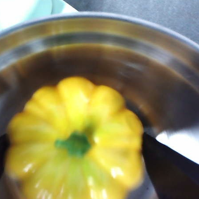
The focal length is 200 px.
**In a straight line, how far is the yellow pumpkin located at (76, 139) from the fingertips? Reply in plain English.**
The fingertips are 0.034m from the yellow pumpkin located at (76, 139).

